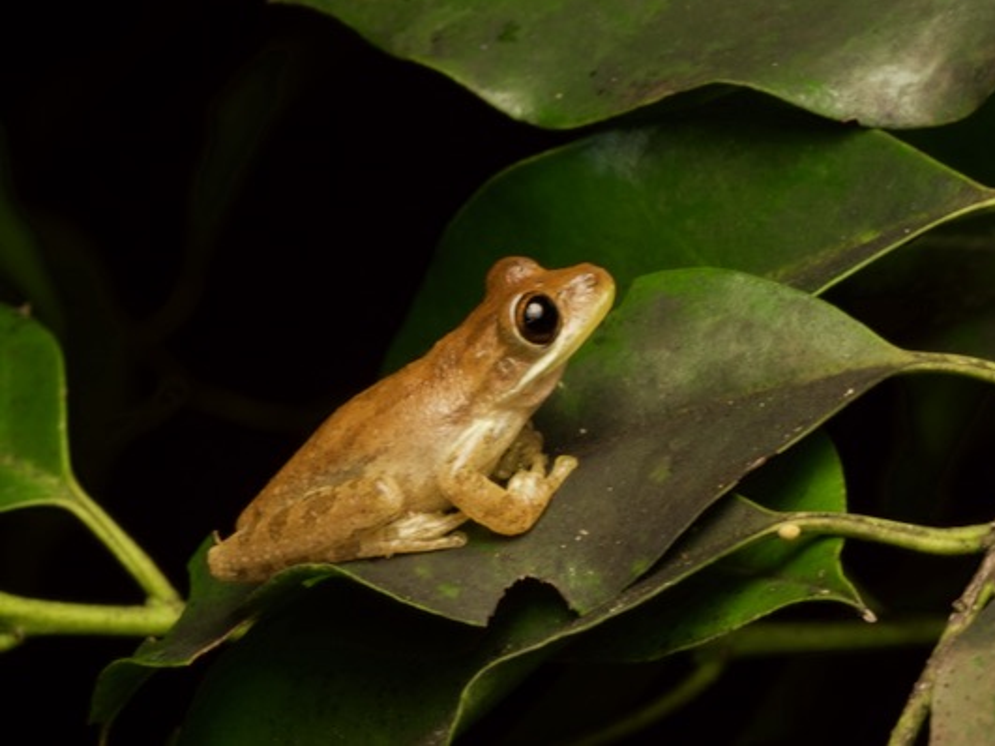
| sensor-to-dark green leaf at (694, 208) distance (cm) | 28.2 |
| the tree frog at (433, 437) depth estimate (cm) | 28.0 |
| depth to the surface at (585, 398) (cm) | 27.2 |
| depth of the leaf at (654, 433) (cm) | 25.9 |
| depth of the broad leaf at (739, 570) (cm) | 25.2 |
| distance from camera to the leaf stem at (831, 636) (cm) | 28.2 |
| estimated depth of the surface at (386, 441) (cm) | 27.9 |
